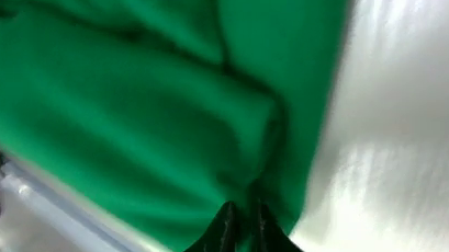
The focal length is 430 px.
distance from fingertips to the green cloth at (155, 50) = 6.5 centimetres.
